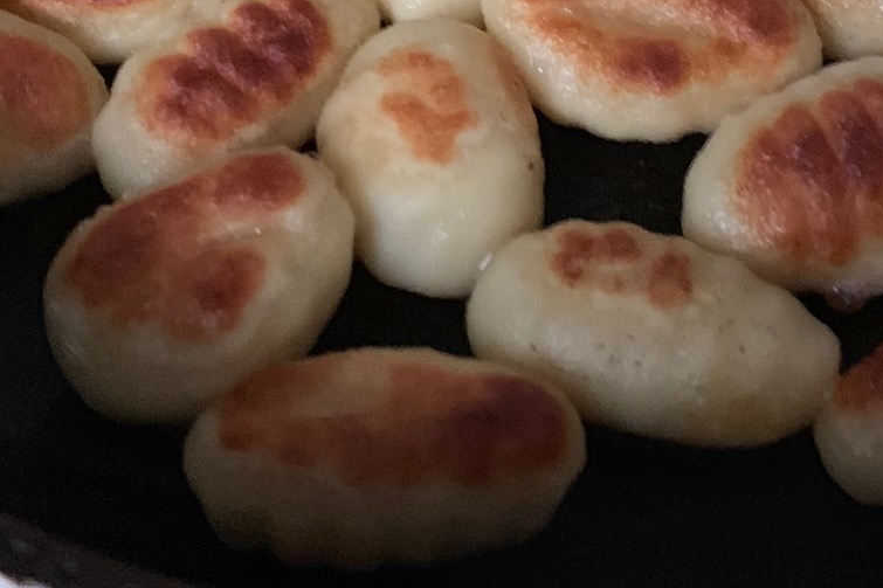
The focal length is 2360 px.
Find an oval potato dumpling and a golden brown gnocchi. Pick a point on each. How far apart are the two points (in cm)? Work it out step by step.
Oval potato dumpling: pixel (385, 459), depth: about 24.7 cm
Golden brown gnocchi: pixel (654, 334), depth: about 26.6 cm
Offset in the image plane: about 3.0 cm
Depth offset = 26.6 - 24.7 = 1.9 cm
Total distance = sqrt(offset in the image plane^2 + depth offset^2) = sqrt(3.0^2 + 1.9^2) = 3.6 cm
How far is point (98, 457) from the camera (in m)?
0.269
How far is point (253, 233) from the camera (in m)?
0.271
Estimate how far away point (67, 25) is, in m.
0.303
